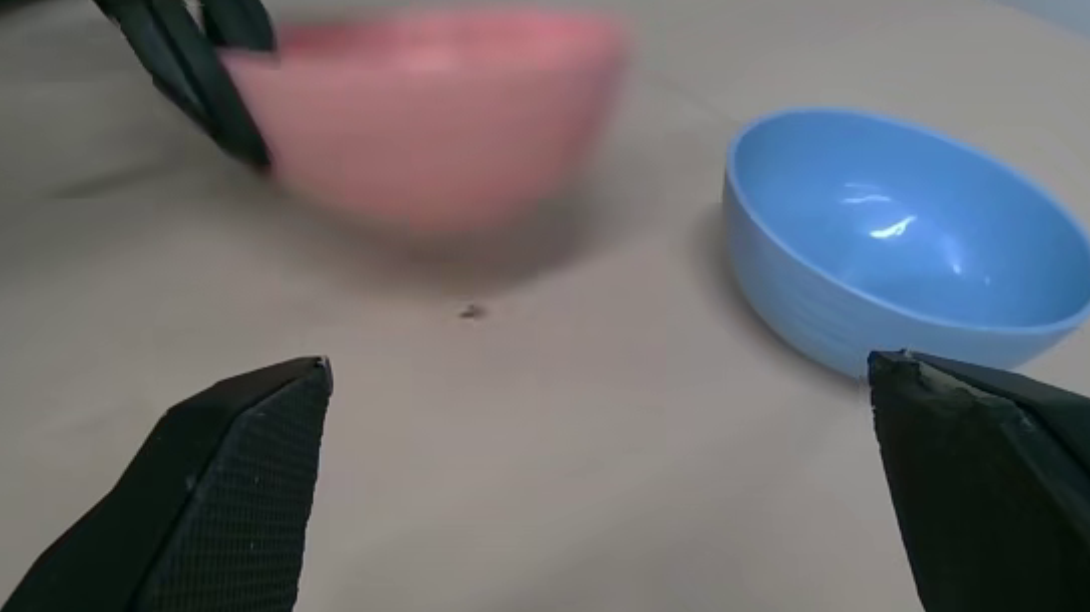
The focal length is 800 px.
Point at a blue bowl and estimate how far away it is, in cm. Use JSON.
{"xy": [910, 235], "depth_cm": 32.8}
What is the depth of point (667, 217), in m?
0.34
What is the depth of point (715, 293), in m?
0.31
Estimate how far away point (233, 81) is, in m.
0.24
